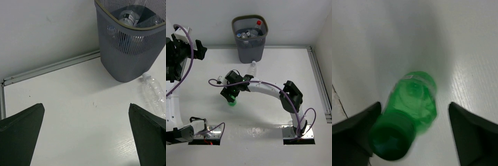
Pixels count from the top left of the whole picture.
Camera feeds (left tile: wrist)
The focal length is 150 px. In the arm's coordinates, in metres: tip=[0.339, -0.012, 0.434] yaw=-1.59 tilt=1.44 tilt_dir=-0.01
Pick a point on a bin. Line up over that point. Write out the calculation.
Bin: pixel (132, 57)
Spot straight below the gripper: (98, 159)
Offset right in the picture: about 0.125 m
Offset up in the picture: about 0.277 m
Picture right, in the arm's axes = (cos(yaw), sin(yaw)) = (cos(-1.59), sin(-1.59)) = (-0.019, -1.000)
Picture up, in the arm's axes = (-sin(yaw), cos(yaw)) = (1.000, -0.019)
Move = offset right * picture right + offset up * picture up = 0.125 * (-0.019, -1.000) + 0.277 * (1.000, -0.019) = (0.275, -0.130) m
Target = tip + move = (0.339, -0.012) + (0.275, -0.130) = (0.614, -0.142) m
Length of the move = sqrt(0.275^2 + (-0.130)^2) = 0.304 m
Already lined up (within 0.02 m)? 0.304 >= 0.02, so no
